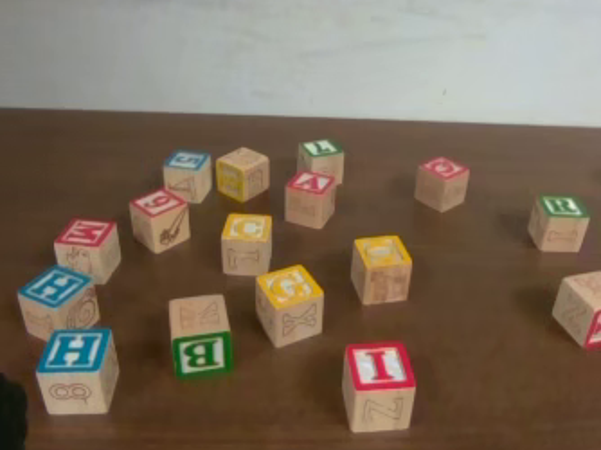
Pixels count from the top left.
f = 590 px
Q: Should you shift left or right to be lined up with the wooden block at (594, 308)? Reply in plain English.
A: Relative to my fingers, the wooden block at (594, 308) is on my right.
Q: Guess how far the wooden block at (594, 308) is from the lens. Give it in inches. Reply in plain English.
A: The camera sees the wooden block at (594, 308) at a depth of 13.0 inches.
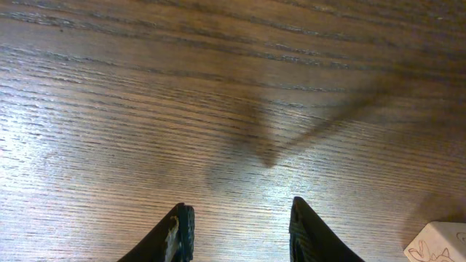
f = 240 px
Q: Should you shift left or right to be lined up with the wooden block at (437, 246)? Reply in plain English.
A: Relative to my fingers, the wooden block at (437, 246) is on my right.
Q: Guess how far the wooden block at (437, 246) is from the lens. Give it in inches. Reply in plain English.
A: The camera sees the wooden block at (437, 246) at a depth of 5.3 inches.
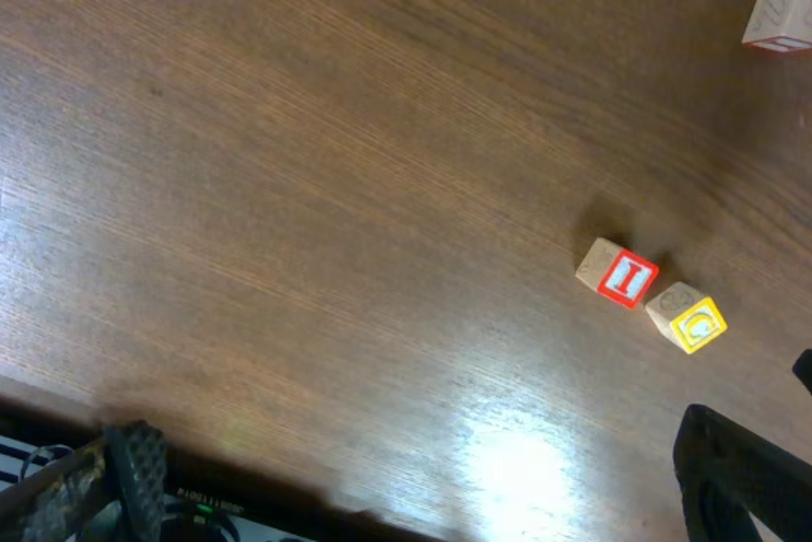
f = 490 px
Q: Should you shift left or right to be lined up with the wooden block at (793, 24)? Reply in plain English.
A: Relative to my fingers, the wooden block at (793, 24) is on my right.
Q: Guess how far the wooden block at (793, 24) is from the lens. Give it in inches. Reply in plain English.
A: The camera sees the wooden block at (793, 24) at a depth of 10.1 inches.
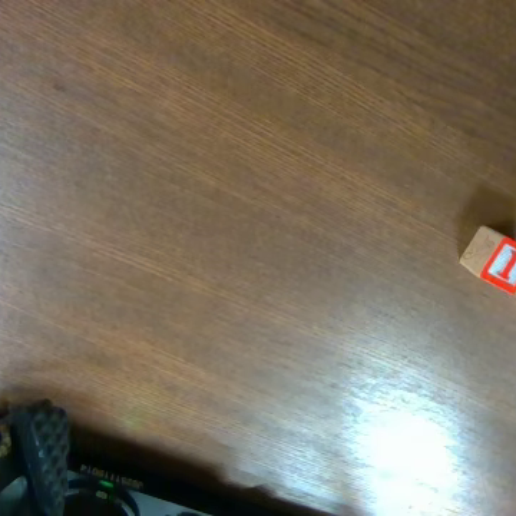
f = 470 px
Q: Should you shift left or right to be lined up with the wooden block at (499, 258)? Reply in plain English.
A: Relative to my fingers, the wooden block at (499, 258) is on my right.
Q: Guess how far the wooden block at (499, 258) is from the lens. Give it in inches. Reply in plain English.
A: The camera sees the wooden block at (499, 258) at a depth of 11.5 inches.
